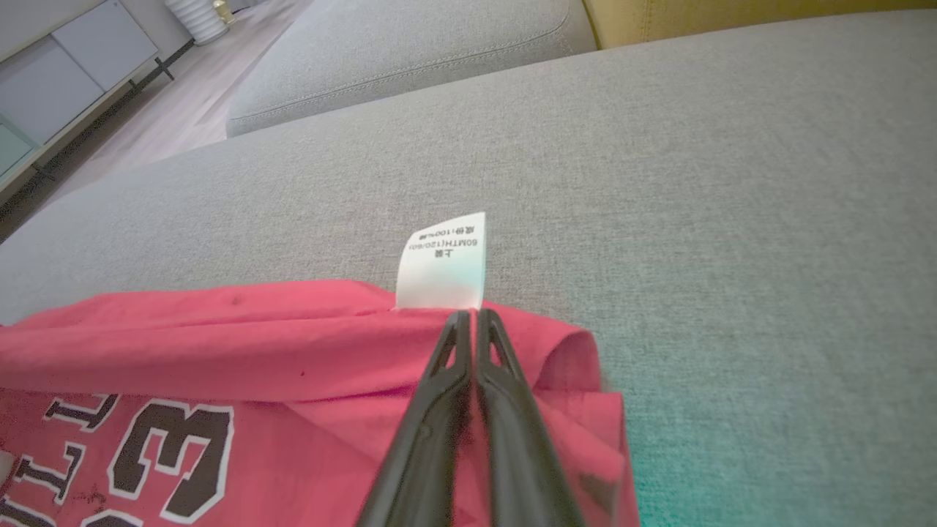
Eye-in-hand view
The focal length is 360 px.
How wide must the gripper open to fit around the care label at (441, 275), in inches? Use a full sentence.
From the image, the width of the care label at (441, 275) is estimated at 1.0in.
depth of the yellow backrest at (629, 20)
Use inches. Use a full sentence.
The yellow backrest at (629, 20) sits 14.8in from the camera.
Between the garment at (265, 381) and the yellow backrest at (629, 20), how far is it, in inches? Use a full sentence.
The distance separating the yellow backrest at (629, 20) and the garment at (265, 381) is roughly 18.7in.
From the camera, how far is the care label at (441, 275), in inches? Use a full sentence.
Looking through the camera, the care label at (441, 275) is about 4.3in away.
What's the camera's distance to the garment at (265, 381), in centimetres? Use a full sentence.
The garment at (265, 381) is at a depth of 12.6cm.
